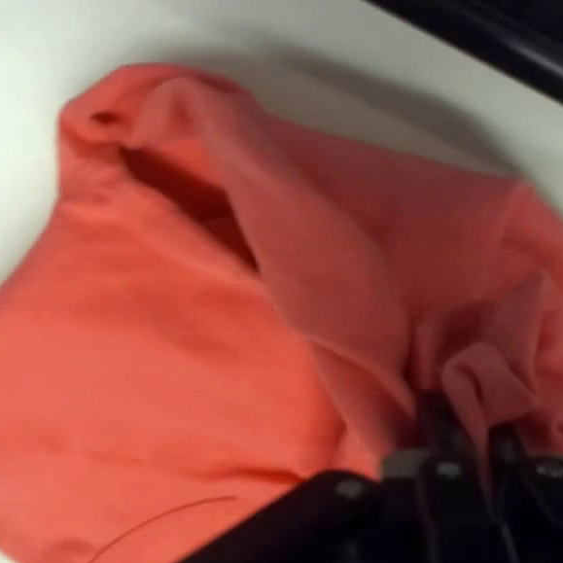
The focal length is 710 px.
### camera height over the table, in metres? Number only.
0.263

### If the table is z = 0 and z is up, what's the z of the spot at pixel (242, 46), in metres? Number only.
0.000

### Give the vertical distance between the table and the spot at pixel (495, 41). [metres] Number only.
0.034

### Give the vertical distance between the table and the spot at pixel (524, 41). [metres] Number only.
0.034

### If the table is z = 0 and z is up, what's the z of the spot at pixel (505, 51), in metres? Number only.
0.034

